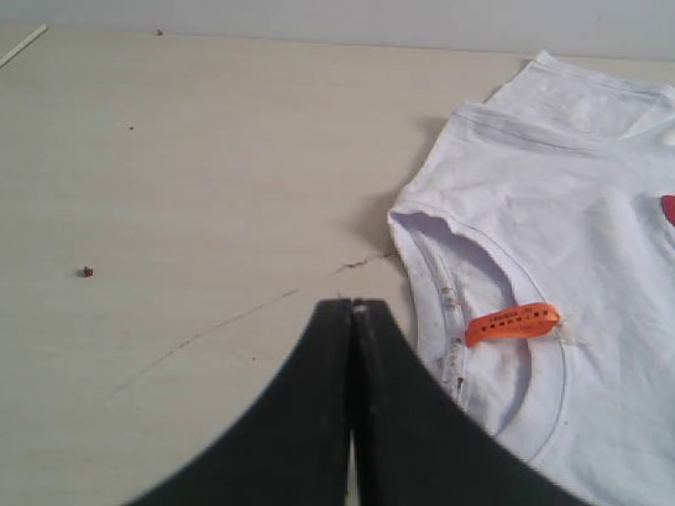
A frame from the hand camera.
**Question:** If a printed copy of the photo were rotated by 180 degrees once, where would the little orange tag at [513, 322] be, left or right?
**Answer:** left

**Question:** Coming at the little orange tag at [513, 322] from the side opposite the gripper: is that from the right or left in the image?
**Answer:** right

